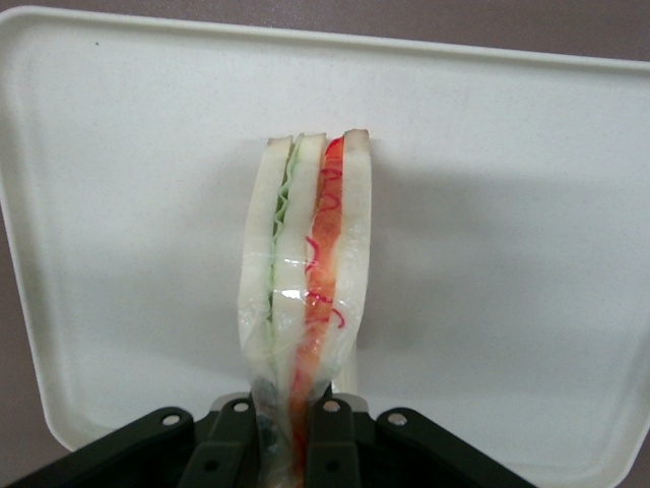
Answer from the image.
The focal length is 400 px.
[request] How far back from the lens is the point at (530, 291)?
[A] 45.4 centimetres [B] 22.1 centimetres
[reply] [B] 22.1 centimetres
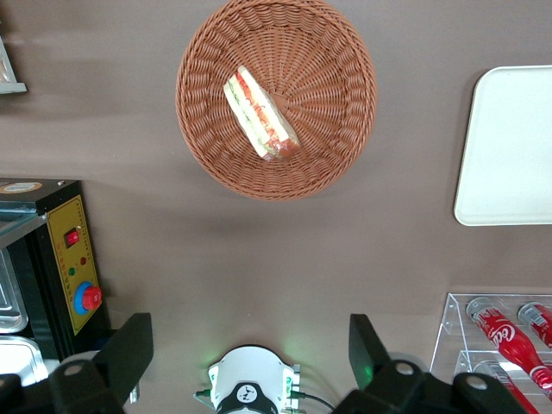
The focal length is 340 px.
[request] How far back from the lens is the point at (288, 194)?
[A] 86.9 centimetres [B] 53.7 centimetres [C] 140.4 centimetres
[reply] [B] 53.7 centimetres
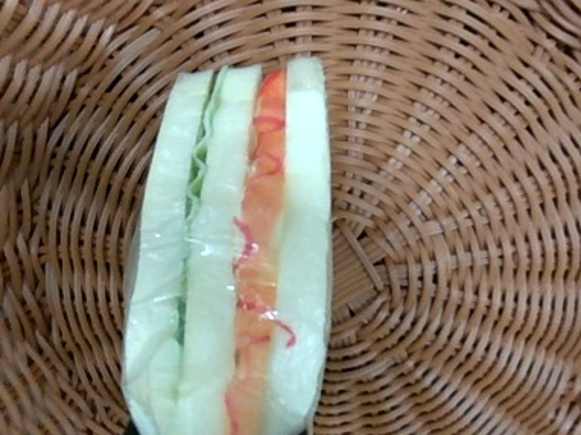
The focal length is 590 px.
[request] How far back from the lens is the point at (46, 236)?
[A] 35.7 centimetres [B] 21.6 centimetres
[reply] [B] 21.6 centimetres
